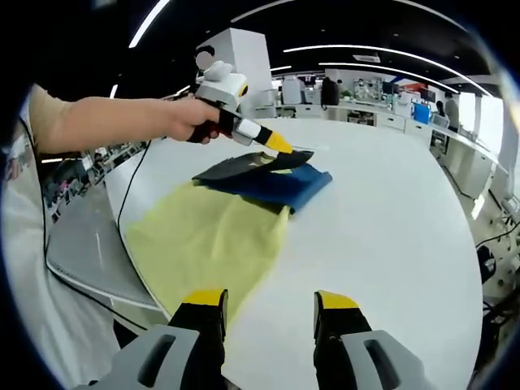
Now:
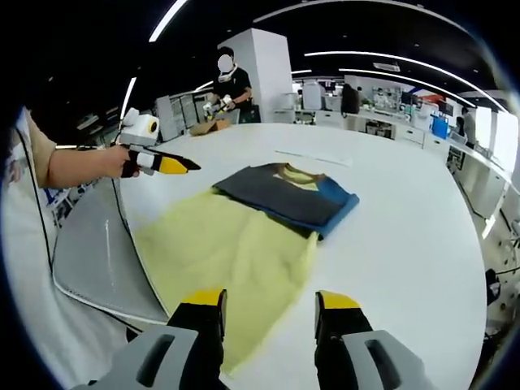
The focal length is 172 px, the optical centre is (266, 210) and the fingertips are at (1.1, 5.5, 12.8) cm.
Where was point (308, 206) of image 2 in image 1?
[280, 186]
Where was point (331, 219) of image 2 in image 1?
[302, 195]
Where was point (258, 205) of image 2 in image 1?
[234, 190]
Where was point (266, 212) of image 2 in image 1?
[242, 195]
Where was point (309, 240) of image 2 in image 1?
[280, 216]
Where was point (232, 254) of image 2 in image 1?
[211, 235]
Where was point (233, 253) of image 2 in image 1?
[212, 234]
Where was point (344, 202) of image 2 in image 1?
[315, 180]
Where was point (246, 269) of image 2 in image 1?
[222, 246]
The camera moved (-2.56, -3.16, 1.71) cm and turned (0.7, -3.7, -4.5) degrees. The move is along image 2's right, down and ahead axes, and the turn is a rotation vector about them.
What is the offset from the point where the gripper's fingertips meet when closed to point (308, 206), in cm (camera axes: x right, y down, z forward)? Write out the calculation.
Match in image 1: (280, 186)
Lens distortion: small
With the camera's turn undone = (280, 186) rotated by (-0.7, 3.7, 4.5) degrees = (293, 190)
Disparity in y = 190 - 206 = -16 px
Pixels from centre = 190 - 210 = -20 px
Depth = (focal length * move down - pixels from centre * move ahead) / disparity = (172 * (-3.16) - (-20) * 1.71) / (-16) = (-543.52 - (-34.2)) / (-16) = -509.32 / (-16) = 31.8 cm
Right of the camera: about 7.9 cm
Down from the camera: about -0.6 cm
From the fingertips = (right, down, depth) - fingertips = (7.9, -0.6, 31.8) - (1.1, 5.5, 12.8) = (6.8, -6.1, 19.0) cm
Between the fingers? no
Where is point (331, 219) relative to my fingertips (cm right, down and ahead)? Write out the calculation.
Match in image 1: (302, 195)
Lens distortion: small
With the camera's turn undone = (302, 195) rotated by (-0.7, 3.7, 4.5) degrees = (315, 200)
Disparity in y = 200 - 219 = -19 px
Pixels from centre = 200 - 210 = -10 px
Depth = (focal length * move down - pixels from centre * move ahead) / disparity = (172 * (-3.16) - (-10) * 1.71) / (-19) = (-543.52 - (-17.1)) / (-19) = -526.42 / (-19) = 27.7 cm
Right of the camera: about 10.9 cm
Down from the camera: about 1.6 cm
From the fingertips = (right, down, depth) - fingertips = (10.9, 1.6, 27.7) - (1.1, 5.5, 12.8) = (9.8, -3.9, 14.9) cm
Between the fingers? no
